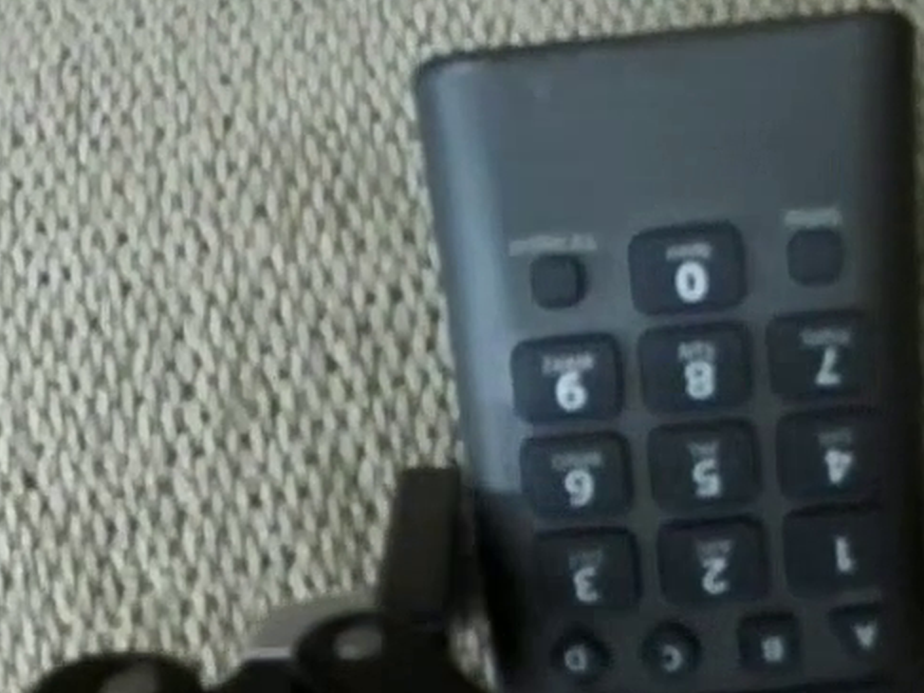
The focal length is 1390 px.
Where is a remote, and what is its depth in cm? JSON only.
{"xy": [666, 169], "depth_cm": 13.2}
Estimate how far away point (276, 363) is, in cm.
16.5
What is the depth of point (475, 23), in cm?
17.6
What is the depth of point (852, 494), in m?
0.136
